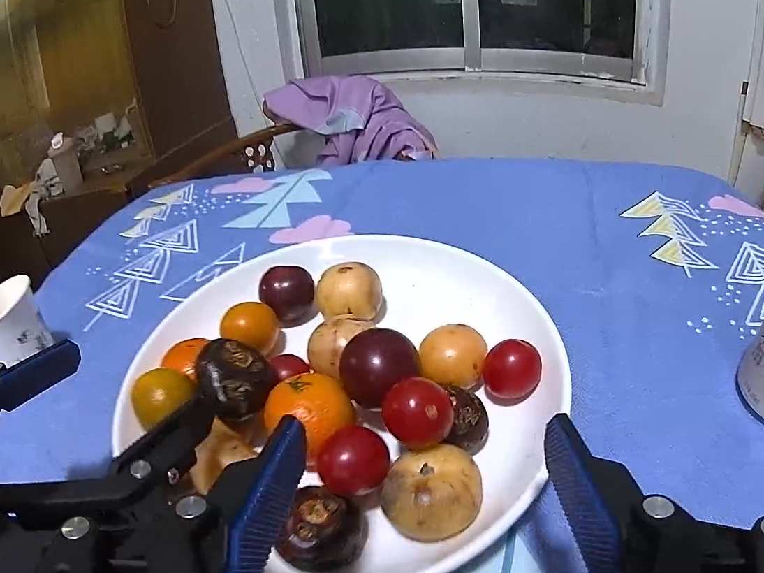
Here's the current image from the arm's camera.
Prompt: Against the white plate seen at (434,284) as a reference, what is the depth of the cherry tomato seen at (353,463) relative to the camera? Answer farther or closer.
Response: Closer

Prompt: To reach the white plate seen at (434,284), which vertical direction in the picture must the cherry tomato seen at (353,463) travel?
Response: Up

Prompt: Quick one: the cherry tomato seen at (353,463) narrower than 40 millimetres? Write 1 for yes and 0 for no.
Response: 1

